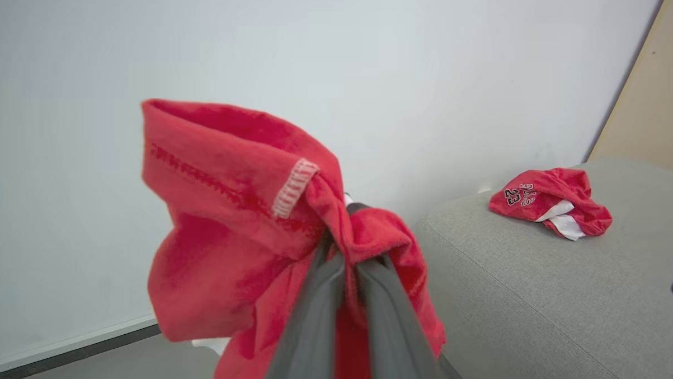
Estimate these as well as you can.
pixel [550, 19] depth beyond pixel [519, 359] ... 17 inches.
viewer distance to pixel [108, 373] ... 23 inches.
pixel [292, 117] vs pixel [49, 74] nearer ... Pixel [49, 74].
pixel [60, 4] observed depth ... 15 inches.
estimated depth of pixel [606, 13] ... 37 inches.
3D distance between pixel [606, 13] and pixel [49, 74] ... 62 inches.
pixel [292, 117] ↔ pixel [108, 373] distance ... 28 inches.
